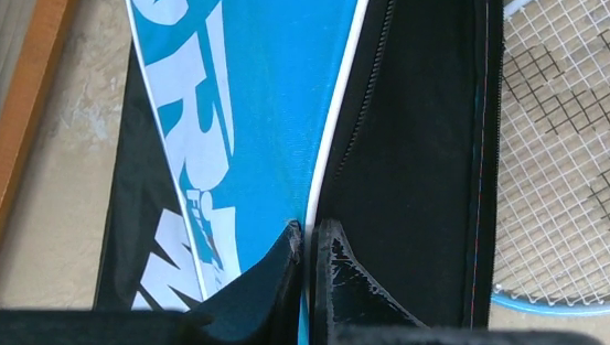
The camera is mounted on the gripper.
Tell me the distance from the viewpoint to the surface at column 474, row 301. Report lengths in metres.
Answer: 0.284 metres from the camera.
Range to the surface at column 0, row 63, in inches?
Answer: The depth is 12.7 inches.
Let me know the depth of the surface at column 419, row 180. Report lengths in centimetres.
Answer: Depth: 27.9 centimetres.
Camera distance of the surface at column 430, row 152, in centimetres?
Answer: Somewhere near 27.8 centimetres.
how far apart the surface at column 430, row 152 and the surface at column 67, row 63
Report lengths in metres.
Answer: ~0.249 metres
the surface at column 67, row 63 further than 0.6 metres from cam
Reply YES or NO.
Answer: NO
